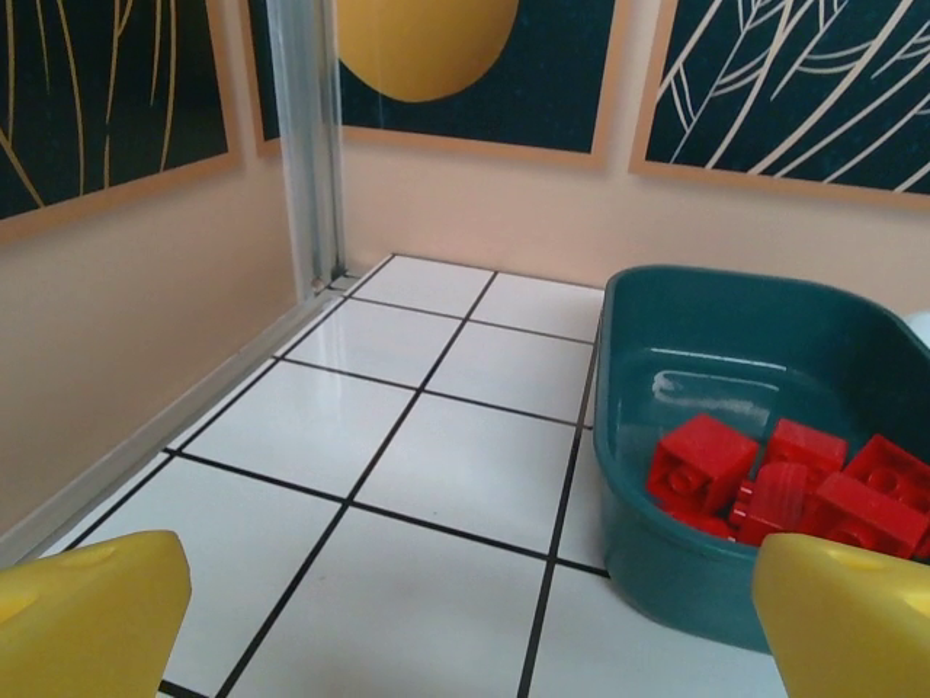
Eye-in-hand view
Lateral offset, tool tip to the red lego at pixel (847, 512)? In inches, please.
Right by 5.2 inches
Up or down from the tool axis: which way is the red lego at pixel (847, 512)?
Down
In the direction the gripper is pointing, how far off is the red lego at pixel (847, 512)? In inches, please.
Roughly 3.4 inches
